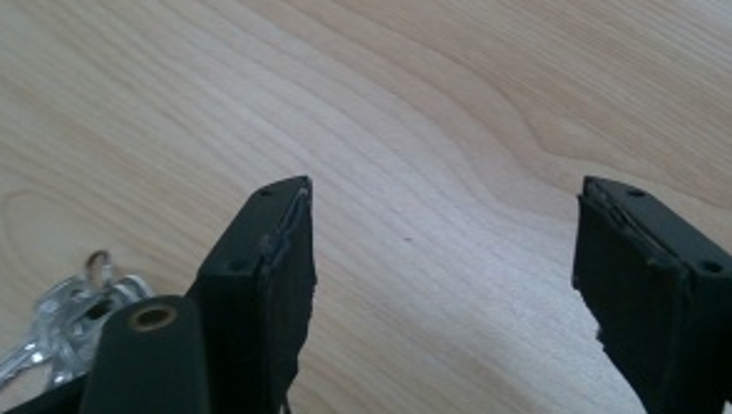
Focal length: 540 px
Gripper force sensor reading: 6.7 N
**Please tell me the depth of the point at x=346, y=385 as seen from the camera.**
164 mm

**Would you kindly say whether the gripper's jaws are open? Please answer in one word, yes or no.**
Yes

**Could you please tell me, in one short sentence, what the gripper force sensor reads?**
The gripper force sensor reads 6.7 N.

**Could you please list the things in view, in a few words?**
Keys, black gripper jaws, wooden surface

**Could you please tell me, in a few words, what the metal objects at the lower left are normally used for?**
Opening and closing locks

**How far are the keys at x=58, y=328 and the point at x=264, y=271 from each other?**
139 mm

